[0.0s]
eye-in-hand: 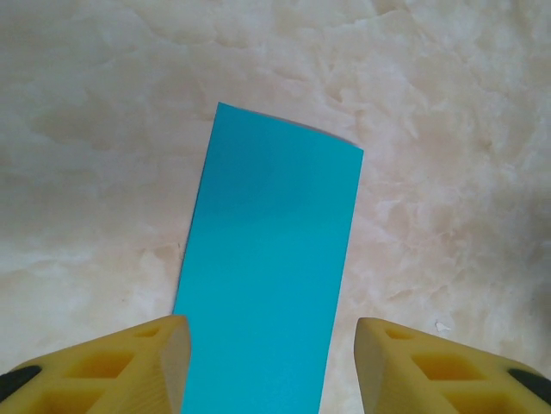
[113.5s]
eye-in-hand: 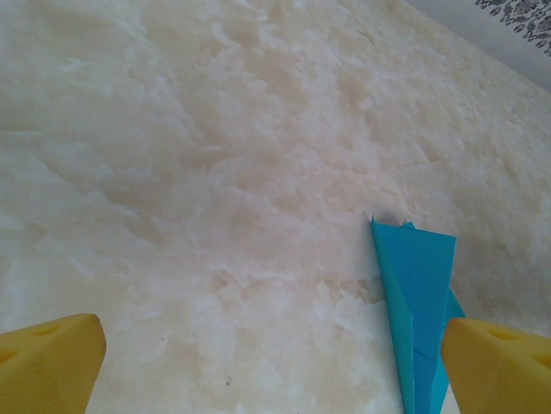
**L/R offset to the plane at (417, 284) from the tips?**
right 122mm

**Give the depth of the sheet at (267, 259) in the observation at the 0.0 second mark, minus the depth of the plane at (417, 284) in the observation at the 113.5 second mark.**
-88mm

